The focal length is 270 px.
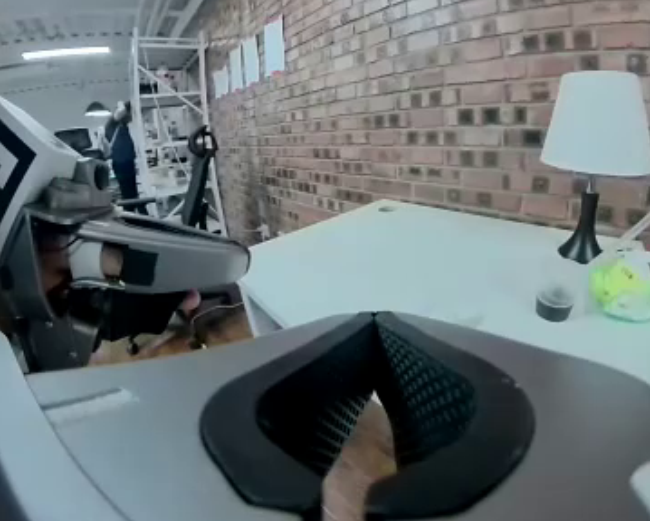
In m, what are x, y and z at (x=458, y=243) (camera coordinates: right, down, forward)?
(0.304, -0.028, 0.582)

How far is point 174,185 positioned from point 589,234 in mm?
2813

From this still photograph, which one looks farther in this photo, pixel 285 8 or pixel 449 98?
pixel 285 8

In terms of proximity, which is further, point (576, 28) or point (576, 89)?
point (576, 28)

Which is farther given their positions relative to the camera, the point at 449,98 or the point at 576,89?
the point at 449,98

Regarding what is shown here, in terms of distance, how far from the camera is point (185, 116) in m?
2.503

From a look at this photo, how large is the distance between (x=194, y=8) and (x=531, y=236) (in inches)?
134.79

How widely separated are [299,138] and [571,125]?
1173 mm

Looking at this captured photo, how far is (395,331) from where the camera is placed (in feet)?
0.330

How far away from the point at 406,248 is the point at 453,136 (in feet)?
1.255

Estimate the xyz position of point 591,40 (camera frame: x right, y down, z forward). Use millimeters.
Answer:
(582, -446, 287)

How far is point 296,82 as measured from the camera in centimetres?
113.0

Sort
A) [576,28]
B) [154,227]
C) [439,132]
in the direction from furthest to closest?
1. [439,132]
2. [576,28]
3. [154,227]

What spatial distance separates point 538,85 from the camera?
1.418 feet

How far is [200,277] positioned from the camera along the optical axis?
0.167m

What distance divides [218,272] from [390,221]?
0.644m

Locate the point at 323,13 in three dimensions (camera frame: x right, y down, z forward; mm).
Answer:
(-52, -1000, 834)

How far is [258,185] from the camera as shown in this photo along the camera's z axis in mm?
1801

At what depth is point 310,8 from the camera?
873 mm

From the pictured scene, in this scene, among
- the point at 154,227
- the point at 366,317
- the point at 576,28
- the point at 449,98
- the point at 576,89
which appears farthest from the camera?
the point at 449,98

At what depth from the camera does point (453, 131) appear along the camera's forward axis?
0.662m

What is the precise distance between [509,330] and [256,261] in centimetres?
50.5

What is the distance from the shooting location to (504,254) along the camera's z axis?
500 mm
